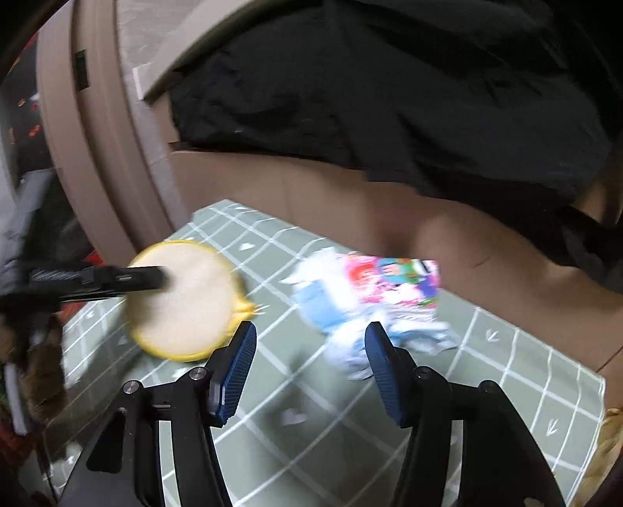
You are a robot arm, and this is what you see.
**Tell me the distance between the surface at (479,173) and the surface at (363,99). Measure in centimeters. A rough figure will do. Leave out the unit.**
8

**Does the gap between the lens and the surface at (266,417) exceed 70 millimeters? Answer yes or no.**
Yes.

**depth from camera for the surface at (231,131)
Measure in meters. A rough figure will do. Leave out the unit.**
0.26

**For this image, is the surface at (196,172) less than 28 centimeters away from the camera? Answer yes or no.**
No.

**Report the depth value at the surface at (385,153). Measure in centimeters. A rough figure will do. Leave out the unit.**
13

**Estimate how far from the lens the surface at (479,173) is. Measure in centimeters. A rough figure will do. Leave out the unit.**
11

